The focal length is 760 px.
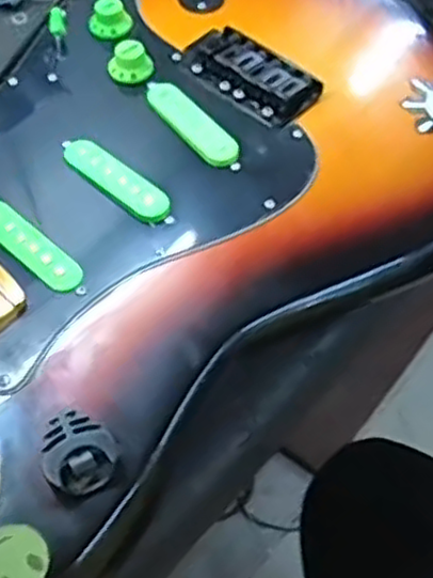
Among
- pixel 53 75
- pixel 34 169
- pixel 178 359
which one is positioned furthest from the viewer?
pixel 53 75

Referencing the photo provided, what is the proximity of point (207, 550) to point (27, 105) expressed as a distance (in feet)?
2.524

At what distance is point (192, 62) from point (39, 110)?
0.301 feet

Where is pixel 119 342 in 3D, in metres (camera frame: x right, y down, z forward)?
(-0.044, 0.024, 0.341)

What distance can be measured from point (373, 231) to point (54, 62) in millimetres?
213

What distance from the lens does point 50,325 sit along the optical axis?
13.56 inches

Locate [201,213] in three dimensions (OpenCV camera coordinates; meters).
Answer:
(-0.008, -0.038, 0.383)

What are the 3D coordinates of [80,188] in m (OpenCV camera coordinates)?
(-0.070, -0.051, 0.390)

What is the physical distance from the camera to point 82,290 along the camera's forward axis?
0.355m

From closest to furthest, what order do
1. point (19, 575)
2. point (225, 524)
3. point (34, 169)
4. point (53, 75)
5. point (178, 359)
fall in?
1. point (19, 575)
2. point (178, 359)
3. point (34, 169)
4. point (53, 75)
5. point (225, 524)

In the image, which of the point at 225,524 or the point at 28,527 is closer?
the point at 28,527

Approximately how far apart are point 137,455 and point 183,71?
230mm

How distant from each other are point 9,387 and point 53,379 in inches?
0.77

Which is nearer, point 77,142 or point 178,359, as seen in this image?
point 178,359

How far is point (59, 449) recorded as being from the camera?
0.982ft

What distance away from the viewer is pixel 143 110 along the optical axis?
1.399 feet

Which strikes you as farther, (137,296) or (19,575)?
(137,296)

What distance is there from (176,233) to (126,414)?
3.85 inches

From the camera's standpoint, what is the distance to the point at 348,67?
1.432 ft

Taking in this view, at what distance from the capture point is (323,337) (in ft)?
1.278

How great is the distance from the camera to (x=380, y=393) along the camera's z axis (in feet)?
3.703

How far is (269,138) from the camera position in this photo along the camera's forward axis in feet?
1.363

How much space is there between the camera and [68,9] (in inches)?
18.90
